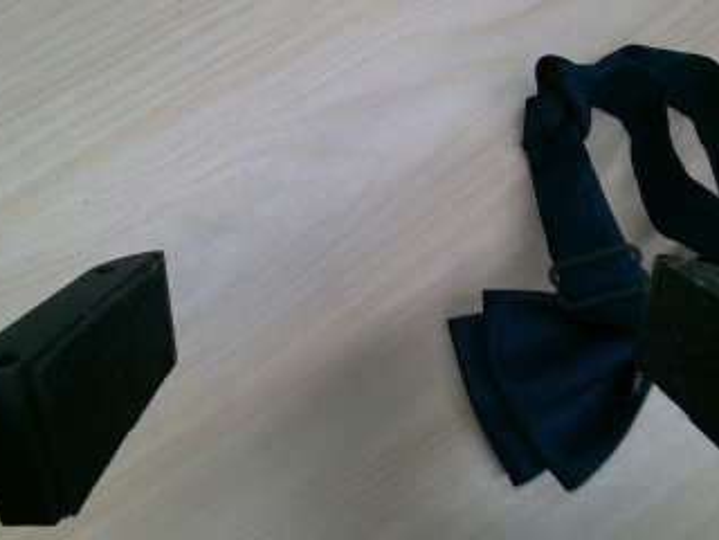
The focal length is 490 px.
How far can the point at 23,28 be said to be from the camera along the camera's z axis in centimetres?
16.4

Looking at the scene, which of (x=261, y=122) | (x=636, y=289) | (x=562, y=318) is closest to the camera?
(x=636, y=289)

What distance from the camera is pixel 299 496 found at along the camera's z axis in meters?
0.135

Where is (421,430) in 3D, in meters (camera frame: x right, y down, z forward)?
(0.017, 0.045, 0.137)

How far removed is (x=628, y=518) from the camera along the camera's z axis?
13.1 cm

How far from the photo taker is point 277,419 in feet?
0.454

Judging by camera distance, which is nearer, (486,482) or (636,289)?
(636,289)

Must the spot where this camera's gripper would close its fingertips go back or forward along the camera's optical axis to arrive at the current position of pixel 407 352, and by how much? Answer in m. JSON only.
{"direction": "forward", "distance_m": 0.029}

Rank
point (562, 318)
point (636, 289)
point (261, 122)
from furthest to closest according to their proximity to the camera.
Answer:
point (261, 122) > point (562, 318) > point (636, 289)

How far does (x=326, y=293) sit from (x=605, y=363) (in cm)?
7.9

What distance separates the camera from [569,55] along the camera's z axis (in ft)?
0.513

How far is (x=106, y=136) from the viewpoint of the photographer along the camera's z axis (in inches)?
6.13

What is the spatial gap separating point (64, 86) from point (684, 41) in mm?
204

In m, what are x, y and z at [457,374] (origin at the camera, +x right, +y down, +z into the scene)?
(0.028, 0.030, 0.139)

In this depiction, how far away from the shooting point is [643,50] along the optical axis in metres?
0.147

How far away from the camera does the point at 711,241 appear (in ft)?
0.416

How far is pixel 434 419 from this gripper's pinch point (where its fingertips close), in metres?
0.045

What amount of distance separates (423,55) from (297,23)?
1.70 inches

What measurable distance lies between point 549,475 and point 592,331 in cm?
4.2

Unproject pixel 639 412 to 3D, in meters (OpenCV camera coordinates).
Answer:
(0.079, 0.040, 0.135)

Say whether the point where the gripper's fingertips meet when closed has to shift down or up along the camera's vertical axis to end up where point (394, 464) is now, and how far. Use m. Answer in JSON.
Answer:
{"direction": "down", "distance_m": 0.048}

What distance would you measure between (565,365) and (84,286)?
0.372 feet

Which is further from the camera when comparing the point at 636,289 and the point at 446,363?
the point at 446,363

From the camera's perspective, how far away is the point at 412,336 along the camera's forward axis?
14.2 cm

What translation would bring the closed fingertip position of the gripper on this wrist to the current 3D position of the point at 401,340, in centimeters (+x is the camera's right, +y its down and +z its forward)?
(-0.1, 1.4, 2.9)

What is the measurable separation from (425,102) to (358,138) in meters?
0.025

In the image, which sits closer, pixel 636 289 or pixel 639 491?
pixel 636 289
